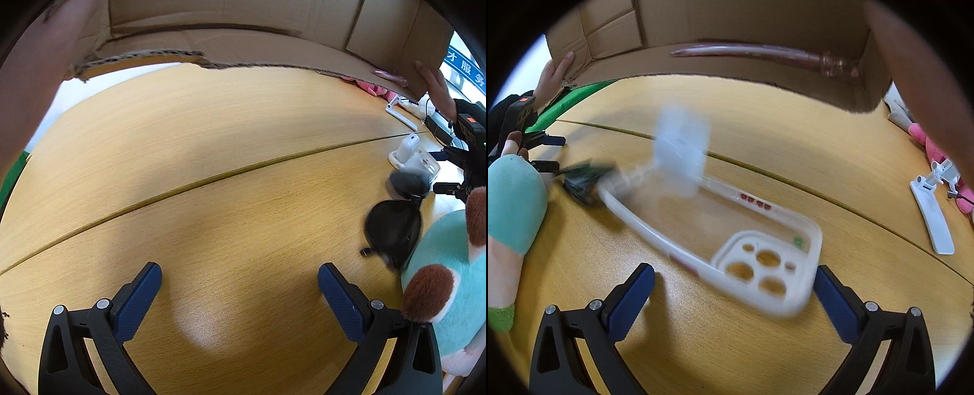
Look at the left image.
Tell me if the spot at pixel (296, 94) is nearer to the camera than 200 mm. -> No
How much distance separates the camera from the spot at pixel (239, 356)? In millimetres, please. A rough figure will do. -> 84 mm
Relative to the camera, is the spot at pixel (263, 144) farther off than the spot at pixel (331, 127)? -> No
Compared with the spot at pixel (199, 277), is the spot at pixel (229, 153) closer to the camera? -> No
